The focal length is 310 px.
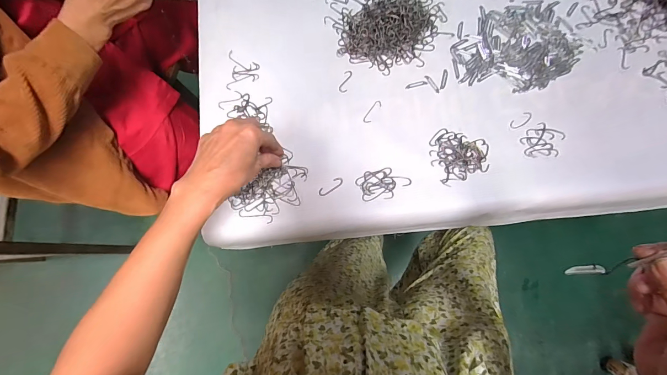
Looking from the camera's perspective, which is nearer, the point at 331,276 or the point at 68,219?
the point at 331,276

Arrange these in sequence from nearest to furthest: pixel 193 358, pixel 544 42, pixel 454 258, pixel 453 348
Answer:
pixel 453 348
pixel 544 42
pixel 454 258
pixel 193 358

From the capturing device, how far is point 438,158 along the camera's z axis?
441 mm

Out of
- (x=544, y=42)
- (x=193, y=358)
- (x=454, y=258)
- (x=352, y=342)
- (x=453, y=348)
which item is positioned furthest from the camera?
(x=193, y=358)

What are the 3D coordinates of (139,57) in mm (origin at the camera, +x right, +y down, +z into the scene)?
(-388, -261, 618)

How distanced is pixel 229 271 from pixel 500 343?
39.04 inches

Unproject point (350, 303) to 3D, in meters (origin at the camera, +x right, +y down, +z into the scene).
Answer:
(0.025, 0.171, 0.455)

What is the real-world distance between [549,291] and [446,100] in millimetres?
1100

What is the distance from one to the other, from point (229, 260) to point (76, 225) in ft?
2.113

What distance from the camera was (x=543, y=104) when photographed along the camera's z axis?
0.453m

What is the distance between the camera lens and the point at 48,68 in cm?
37.2

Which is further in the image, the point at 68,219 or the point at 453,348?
the point at 68,219

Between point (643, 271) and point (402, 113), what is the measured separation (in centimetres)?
31.7

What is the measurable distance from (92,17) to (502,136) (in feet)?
1.863

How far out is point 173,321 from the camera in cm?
114.3

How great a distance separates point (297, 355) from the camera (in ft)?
1.185

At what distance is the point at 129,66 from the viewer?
1.809ft

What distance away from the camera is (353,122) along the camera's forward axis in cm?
45.3

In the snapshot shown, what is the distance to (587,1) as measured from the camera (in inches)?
19.35

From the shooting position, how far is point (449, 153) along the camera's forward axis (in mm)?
443

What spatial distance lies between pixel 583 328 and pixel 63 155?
5.022 feet

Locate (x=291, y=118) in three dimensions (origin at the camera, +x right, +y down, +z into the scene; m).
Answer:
(-0.062, -0.102, 0.459)

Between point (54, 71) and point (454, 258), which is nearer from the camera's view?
point (54, 71)
